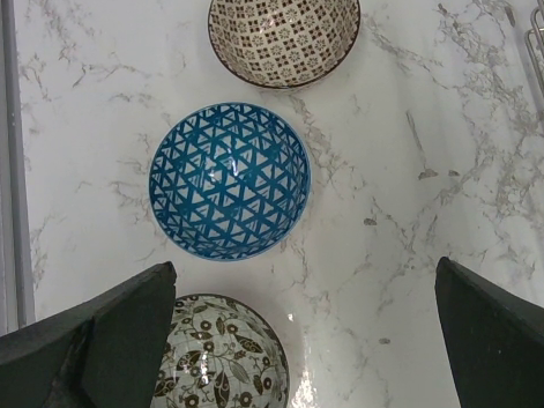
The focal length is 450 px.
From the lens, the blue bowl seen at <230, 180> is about 379 mm away.
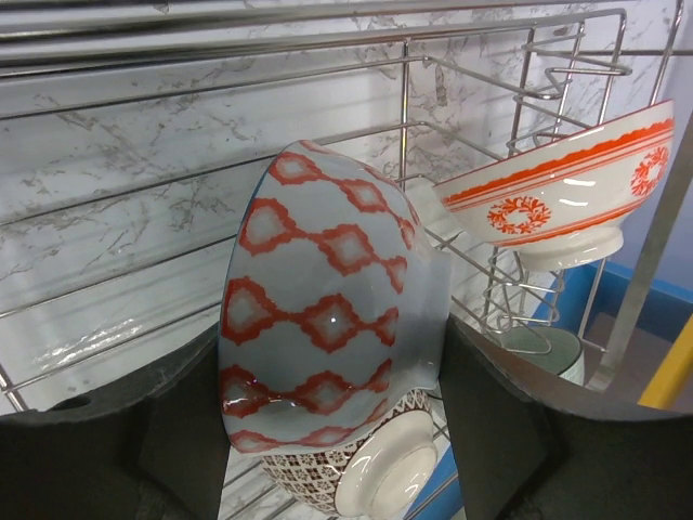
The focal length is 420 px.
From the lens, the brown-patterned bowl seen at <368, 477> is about 218 mm away.
